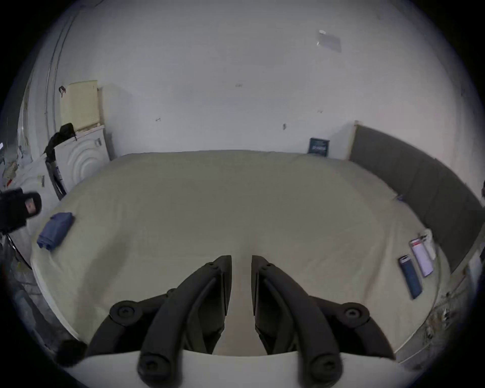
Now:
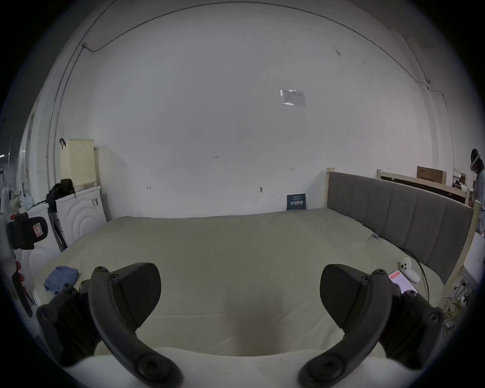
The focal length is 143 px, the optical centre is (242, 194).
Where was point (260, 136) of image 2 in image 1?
[289, 71]
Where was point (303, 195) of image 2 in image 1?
[327, 142]
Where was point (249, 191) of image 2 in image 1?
[271, 127]
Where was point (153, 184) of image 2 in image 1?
[163, 114]
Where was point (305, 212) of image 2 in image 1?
[326, 160]
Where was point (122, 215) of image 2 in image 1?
[127, 152]
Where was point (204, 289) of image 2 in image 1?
[221, 221]
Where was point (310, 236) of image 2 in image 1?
[337, 181]
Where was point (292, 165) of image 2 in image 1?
[320, 107]
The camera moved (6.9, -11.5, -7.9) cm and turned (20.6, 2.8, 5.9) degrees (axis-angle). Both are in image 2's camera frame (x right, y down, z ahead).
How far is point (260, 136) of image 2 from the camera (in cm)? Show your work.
Match in image 1: (289, 71)
Lens distortion: too large to triangulate
Estimated depth ≈ 106.6 cm
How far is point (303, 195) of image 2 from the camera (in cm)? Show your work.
Match in image 1: (327, 142)
Lens distortion: too large to triangulate
Estimated depth ≈ 118.3 cm
